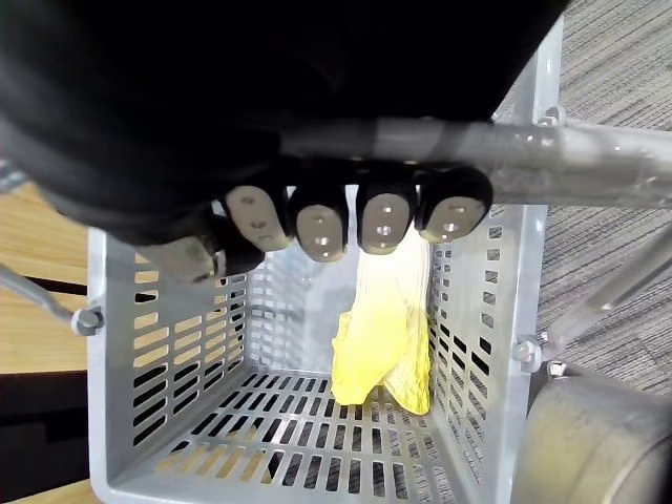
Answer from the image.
(1) Estimate how far from the lens the spot at (x=571, y=212) is.
a: 31cm b: 52cm
Solution: b
(2) how far away is the spot at (x=666, y=335) from the camera in this shot
a: 65cm b: 32cm c: 46cm
Solution: c
(3) How far is the spot at (x=305, y=485) from me, looking through this camera?
a: 21cm b: 29cm c: 41cm
Solution: a
